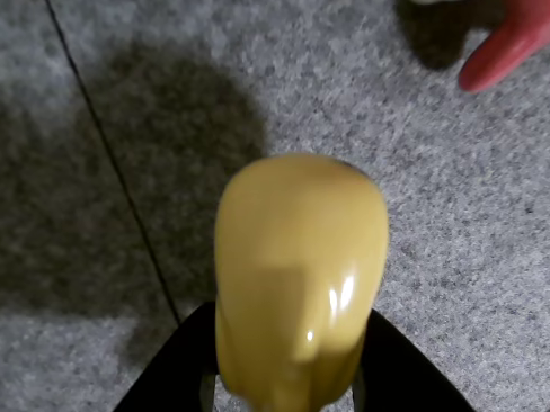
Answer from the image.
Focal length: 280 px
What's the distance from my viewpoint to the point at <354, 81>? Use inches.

around 4.5 in

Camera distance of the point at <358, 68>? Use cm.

around 11.3 cm

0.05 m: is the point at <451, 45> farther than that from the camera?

yes

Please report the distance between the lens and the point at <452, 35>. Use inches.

around 4.3 in

